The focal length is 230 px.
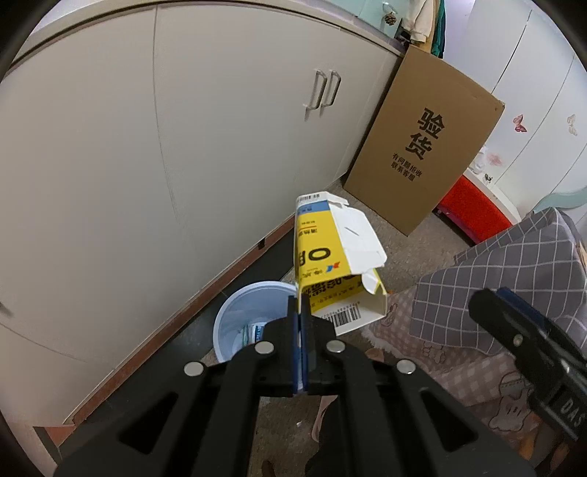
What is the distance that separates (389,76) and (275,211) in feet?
2.313

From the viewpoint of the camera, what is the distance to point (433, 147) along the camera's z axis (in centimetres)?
72.7

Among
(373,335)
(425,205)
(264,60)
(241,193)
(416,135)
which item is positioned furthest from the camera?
(425,205)

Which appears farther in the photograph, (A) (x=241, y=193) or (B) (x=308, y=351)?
(A) (x=241, y=193)

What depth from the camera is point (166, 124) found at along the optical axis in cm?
22.1

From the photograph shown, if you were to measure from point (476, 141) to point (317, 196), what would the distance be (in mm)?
882

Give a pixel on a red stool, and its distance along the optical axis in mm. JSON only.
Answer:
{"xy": [473, 209], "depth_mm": 1024}

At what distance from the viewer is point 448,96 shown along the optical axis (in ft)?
1.811

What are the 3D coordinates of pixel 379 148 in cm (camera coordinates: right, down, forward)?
(37.6, -43.2, 88.8)

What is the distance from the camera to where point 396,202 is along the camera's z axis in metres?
0.998

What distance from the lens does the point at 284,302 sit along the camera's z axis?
54.4cm

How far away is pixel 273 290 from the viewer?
0.493 m

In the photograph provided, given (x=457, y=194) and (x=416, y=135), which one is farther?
(x=457, y=194)

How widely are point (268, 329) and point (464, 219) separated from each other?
147.5 centimetres

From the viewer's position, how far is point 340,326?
0.117m

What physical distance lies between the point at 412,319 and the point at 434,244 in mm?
864

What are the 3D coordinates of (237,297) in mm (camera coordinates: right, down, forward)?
(-122, 111, 464)

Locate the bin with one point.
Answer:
(235, 319)

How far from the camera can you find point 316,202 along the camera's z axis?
15.6cm
